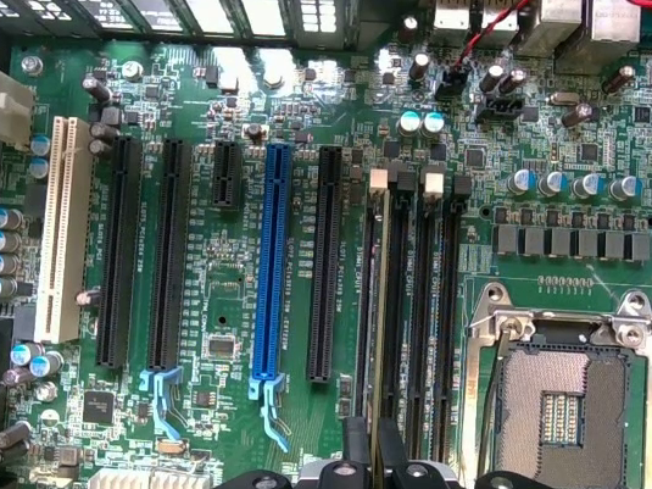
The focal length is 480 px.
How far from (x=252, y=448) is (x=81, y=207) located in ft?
0.381

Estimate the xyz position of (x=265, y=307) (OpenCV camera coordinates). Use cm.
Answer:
(-2.3, 2.4, 18.4)

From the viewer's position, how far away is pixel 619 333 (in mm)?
183

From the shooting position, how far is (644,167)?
0.190 metres

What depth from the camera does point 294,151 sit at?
0.641 feet

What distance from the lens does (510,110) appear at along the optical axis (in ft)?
0.611

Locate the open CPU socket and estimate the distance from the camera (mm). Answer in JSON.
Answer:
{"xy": [558, 407], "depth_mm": 184}

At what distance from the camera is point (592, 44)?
0.168 metres

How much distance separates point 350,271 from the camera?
0.191 meters

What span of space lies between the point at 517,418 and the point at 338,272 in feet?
0.296

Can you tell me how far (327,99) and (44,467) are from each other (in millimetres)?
187

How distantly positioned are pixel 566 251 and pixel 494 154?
1.87 inches

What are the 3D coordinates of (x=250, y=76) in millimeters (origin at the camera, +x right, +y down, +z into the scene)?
(-31, -69, 198)

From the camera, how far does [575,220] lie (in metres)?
0.190

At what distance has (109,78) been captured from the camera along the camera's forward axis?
199 millimetres

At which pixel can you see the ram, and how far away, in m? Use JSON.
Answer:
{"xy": [375, 316], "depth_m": 0.188}
